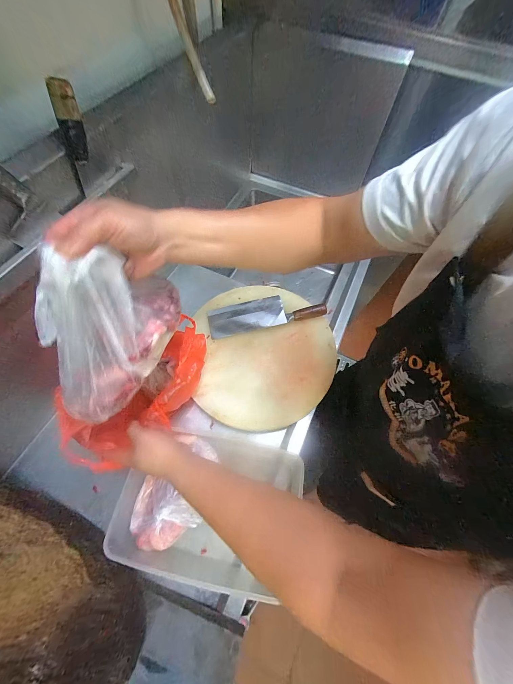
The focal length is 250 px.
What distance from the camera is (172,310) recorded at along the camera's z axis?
0.379 metres

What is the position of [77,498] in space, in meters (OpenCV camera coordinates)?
(-0.368, 0.322, 0.516)

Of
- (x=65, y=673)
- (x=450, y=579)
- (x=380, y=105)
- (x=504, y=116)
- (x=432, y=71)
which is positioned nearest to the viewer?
(x=504, y=116)

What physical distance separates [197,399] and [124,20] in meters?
0.920

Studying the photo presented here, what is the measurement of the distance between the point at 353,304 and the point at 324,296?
0.377 metres

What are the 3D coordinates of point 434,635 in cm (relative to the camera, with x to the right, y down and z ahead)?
(13.4, 22.0, 18.8)

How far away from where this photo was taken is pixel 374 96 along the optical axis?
721 mm

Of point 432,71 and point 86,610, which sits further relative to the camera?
point 432,71

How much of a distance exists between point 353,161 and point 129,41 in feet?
2.528

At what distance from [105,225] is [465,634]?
0.458 m

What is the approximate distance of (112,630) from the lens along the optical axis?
0.312 meters

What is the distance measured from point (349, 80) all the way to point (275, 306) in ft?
2.041

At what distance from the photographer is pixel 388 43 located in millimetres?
589

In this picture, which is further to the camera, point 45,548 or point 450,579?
point 45,548

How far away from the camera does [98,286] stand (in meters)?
0.275

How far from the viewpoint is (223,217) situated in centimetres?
32.4

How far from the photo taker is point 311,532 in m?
0.268

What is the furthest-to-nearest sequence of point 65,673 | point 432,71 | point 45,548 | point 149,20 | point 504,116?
point 432,71 > point 149,20 > point 45,548 > point 65,673 > point 504,116

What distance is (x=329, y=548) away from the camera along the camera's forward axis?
0.829 feet

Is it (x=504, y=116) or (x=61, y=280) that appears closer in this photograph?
(x=504, y=116)

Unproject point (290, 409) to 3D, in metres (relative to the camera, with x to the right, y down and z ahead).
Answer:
(0.079, 0.156, 0.580)

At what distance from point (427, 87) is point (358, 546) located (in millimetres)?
1054

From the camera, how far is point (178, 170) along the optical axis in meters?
0.955
